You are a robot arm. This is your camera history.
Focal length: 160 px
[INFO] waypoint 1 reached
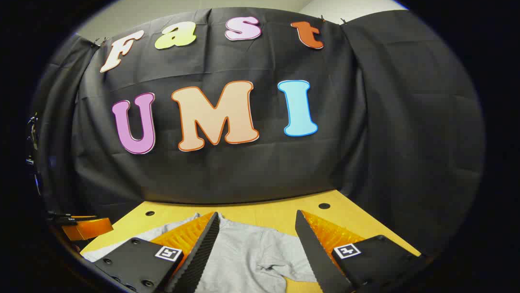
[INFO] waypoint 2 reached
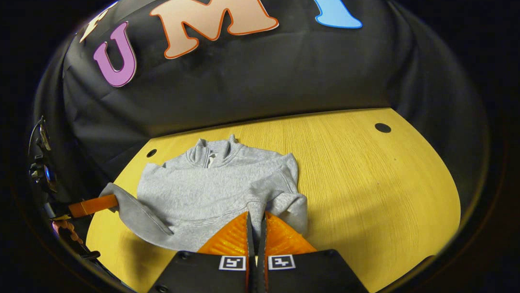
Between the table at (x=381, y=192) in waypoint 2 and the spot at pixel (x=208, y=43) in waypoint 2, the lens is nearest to the table at (x=381, y=192) in waypoint 2.
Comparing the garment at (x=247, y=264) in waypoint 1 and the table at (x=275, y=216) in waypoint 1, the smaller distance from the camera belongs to the garment.
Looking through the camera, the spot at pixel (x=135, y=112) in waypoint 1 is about 21 inches away.
